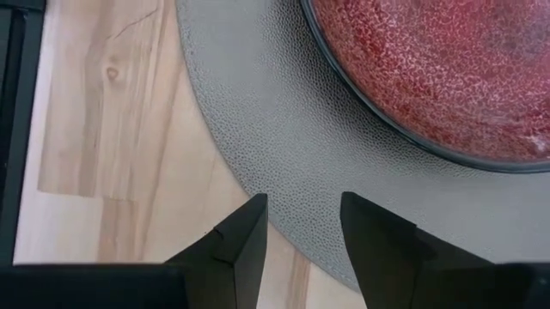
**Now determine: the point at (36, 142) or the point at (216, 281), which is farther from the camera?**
the point at (36, 142)

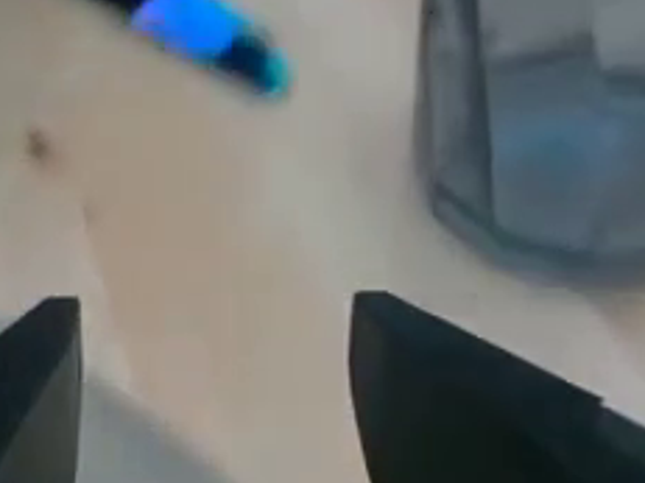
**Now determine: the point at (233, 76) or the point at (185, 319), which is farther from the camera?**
the point at (233, 76)

